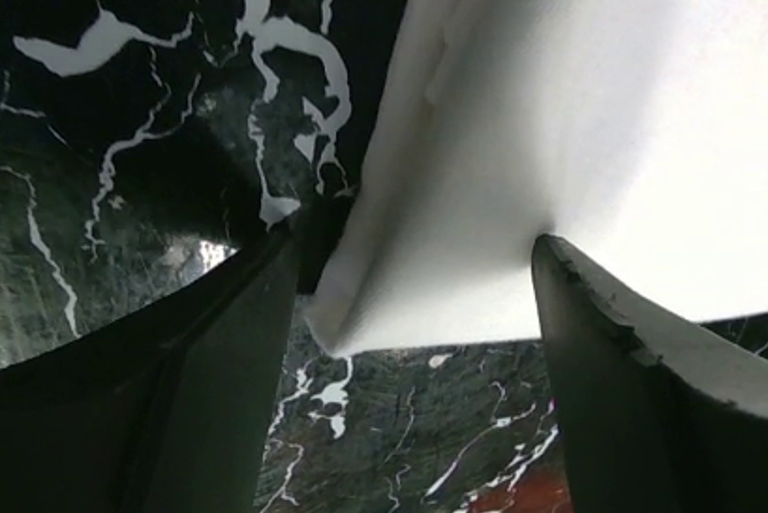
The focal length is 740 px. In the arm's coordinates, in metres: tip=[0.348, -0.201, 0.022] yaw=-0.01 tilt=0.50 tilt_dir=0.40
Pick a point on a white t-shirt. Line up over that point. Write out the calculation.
White t-shirt: at (705, 51)
Spot straight below the gripper: (408, 248)
Gap right in the picture: about 0.064 m
Gap up in the picture: about 0.034 m
Picture right, in the arm's axes = (cos(yaw), sin(yaw)) = (cos(-0.01), sin(-0.01)) = (1.000, -0.010)
Picture up, in the arm's axes = (-sin(yaw), cos(yaw)) = (0.010, 1.000)
Move = gap right * picture right + gap up * picture up = 0.064 * (1.000, -0.010) + 0.034 * (0.010, 1.000) = (0.064, 0.033) m
Goal = tip + move = (0.348, -0.201) + (0.064, 0.033) = (0.412, -0.168) m
Distance to move = sqrt(0.064^2 + 0.033^2) = 0.072 m
Lined up before the move (within 0.02 m)? 0.072 >= 0.02, so no
